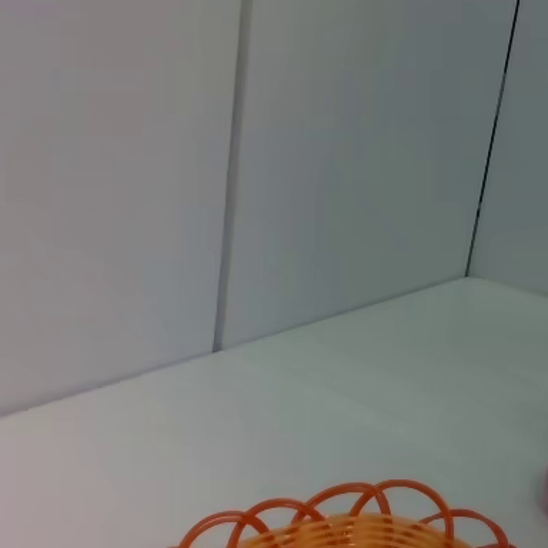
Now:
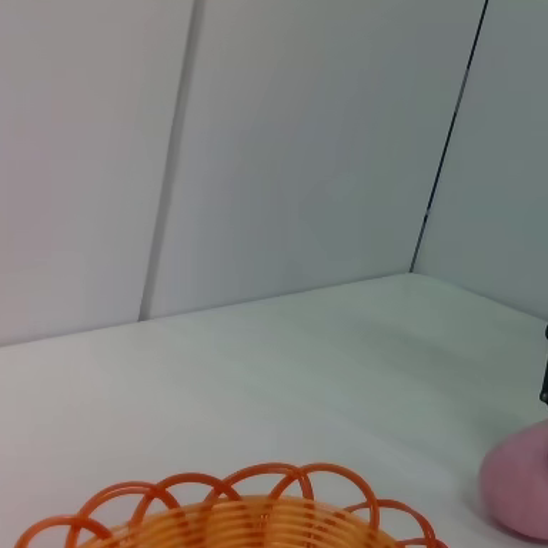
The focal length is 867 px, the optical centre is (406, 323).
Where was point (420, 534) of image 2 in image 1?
[493, 540]
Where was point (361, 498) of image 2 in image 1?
[435, 510]
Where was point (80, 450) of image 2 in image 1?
[173, 481]
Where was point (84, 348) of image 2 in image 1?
[167, 384]
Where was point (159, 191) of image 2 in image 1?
[221, 230]
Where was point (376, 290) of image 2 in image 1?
[434, 299]
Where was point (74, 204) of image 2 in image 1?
[146, 251]
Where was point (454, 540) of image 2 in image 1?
[528, 545]
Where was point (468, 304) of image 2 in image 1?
[526, 304]
